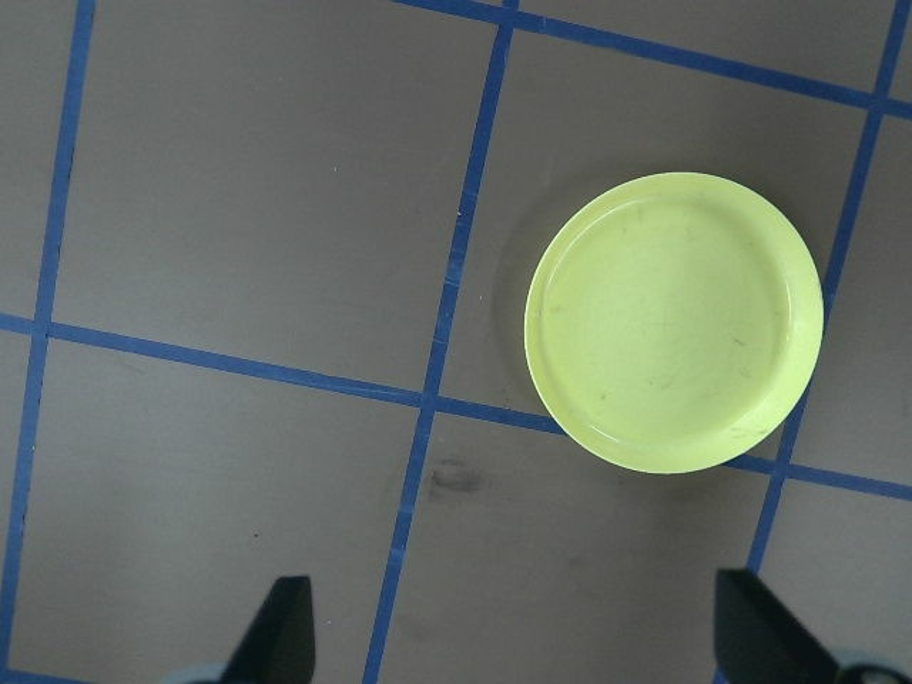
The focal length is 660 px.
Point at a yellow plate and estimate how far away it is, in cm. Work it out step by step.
Pixel: (676, 305)
Endpoints: (673, 173), (673, 472)
Span in the image = 472 − 173 = 299 px
Actual span ≈ 18.6 cm
Depth = focal length × actual span / span in the image = 660 × 18.6 / 299 = 41.1 cm
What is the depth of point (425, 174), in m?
0.402
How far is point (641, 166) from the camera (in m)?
0.405
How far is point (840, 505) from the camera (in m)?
0.442
